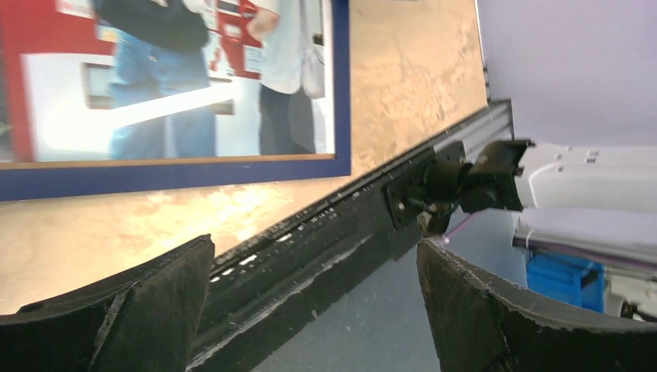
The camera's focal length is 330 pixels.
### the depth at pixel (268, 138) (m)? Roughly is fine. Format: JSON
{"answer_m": 0.33}

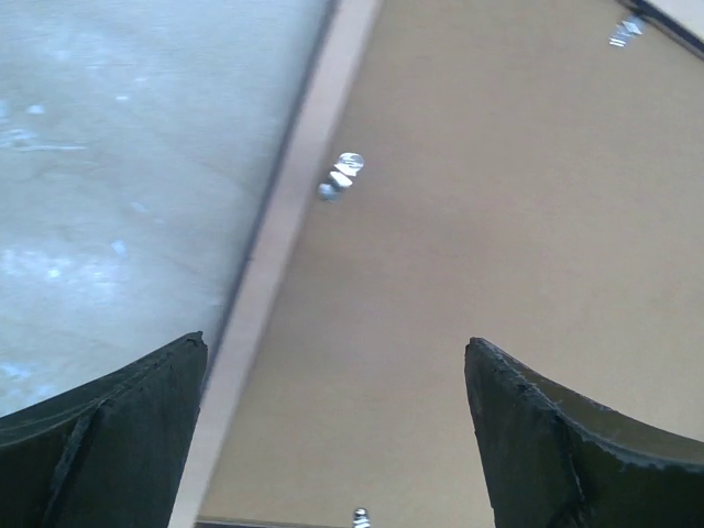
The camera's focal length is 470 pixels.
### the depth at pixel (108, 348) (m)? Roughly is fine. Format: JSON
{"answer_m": 0.21}

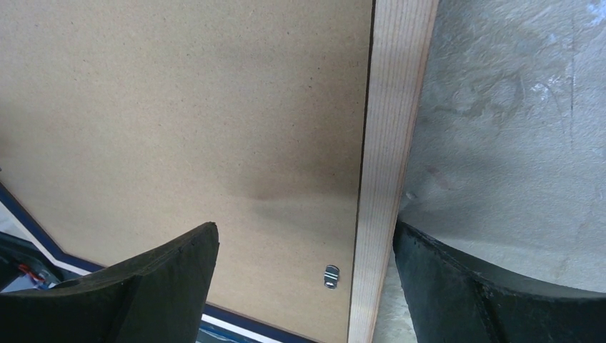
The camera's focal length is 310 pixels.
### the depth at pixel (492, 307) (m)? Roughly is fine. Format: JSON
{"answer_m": 0.07}

